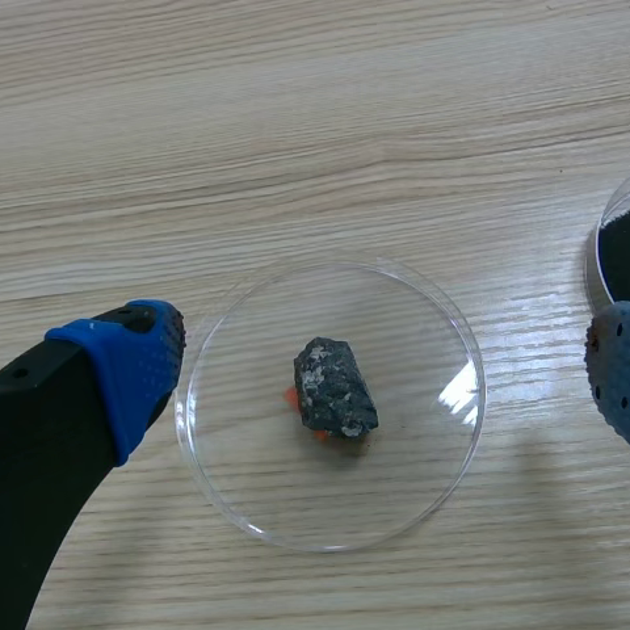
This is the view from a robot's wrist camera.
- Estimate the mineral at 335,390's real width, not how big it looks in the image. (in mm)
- Roughly 20 mm.
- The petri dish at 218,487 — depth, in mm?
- Roughly 151 mm.
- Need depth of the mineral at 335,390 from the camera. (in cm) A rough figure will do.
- Roughly 14 cm.
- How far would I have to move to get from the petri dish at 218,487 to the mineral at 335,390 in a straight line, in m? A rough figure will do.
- Roughly 0.05 m.
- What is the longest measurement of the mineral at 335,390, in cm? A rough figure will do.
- Roughly 3 cm.
